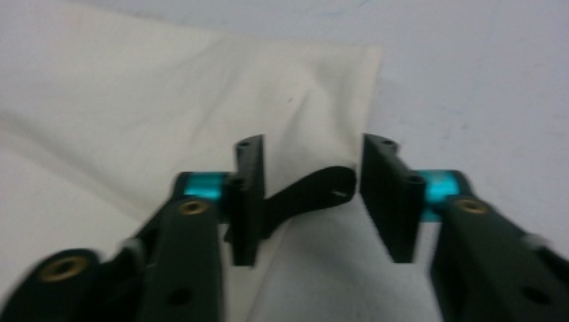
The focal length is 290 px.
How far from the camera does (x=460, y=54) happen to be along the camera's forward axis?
15.3cm

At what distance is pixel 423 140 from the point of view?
0.130 meters

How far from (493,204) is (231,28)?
0.174m

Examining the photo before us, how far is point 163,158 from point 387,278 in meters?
0.113

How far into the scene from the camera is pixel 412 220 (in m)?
0.073

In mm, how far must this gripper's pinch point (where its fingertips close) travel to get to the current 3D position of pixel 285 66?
62

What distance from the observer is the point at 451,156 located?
12.4cm

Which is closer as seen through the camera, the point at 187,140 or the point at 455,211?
the point at 455,211

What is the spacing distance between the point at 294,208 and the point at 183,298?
0.191 feet

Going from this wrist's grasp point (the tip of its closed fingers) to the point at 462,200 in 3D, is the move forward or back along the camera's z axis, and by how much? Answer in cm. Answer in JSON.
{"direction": "back", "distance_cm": 4.4}

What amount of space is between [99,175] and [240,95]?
8.0 centimetres

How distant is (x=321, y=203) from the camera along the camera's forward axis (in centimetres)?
10.4

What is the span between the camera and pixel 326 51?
14.2cm

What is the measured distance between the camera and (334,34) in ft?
0.573

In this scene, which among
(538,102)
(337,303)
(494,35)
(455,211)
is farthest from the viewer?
(494,35)

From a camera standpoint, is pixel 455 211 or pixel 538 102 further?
pixel 538 102

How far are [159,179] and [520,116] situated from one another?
167 millimetres

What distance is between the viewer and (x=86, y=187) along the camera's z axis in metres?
0.140

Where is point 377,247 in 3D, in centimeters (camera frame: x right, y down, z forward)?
(3.5, 3.3, 11.0)

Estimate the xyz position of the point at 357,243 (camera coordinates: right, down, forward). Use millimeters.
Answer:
(28, 32, 111)

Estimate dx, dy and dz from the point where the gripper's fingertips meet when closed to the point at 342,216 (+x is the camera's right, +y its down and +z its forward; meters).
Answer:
(0.015, 0.016, 0.004)

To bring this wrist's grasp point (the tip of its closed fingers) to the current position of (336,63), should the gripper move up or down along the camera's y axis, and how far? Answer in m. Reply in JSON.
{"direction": "up", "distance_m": 0.051}

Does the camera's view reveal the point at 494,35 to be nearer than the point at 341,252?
No

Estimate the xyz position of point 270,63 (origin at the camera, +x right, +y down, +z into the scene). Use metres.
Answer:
(-0.007, -0.049, 0.149)

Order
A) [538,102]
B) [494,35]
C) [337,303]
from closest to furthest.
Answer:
[337,303]
[538,102]
[494,35]

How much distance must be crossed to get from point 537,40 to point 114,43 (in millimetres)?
255

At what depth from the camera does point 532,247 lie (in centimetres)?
5.5
